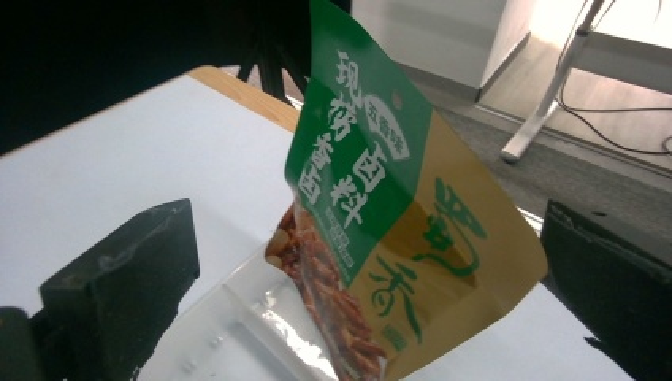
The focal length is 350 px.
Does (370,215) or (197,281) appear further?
(197,281)

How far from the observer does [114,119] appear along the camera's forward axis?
1.642ft

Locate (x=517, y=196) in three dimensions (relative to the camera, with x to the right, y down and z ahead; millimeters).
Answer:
(647, 21, 1219)

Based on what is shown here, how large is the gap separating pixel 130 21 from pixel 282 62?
1.971ft

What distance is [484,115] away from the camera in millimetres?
1534

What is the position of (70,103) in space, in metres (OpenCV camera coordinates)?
(-0.794, -0.258, 1.024)

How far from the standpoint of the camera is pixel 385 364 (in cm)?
19.8

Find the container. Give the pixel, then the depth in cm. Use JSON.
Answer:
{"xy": [254, 334], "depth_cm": 28.4}

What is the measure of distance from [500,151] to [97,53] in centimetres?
144.1

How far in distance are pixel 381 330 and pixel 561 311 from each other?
216mm

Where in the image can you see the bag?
[373, 207]

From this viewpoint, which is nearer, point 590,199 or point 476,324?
point 476,324

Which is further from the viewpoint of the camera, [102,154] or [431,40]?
[431,40]

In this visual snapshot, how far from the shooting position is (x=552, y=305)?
31.2cm

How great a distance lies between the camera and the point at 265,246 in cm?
29.2

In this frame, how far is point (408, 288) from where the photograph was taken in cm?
15.9

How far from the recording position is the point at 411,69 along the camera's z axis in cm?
171.0

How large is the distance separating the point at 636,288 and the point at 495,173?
1343mm

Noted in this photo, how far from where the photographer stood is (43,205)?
39.3 centimetres
